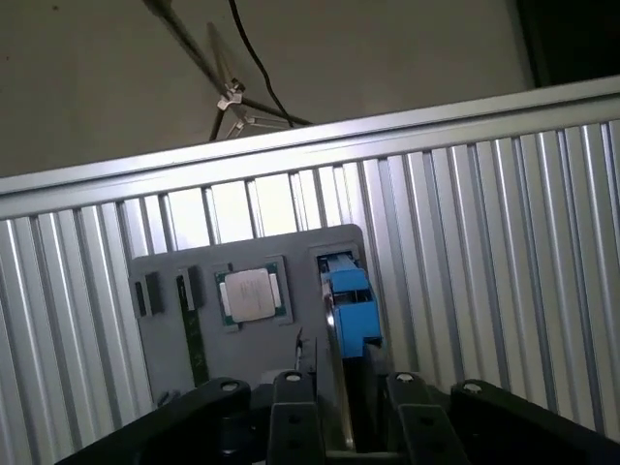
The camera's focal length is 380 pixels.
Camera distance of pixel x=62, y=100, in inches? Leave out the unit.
44.1
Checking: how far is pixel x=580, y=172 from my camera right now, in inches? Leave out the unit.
13.2
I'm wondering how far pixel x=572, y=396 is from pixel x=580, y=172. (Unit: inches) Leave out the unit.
8.0
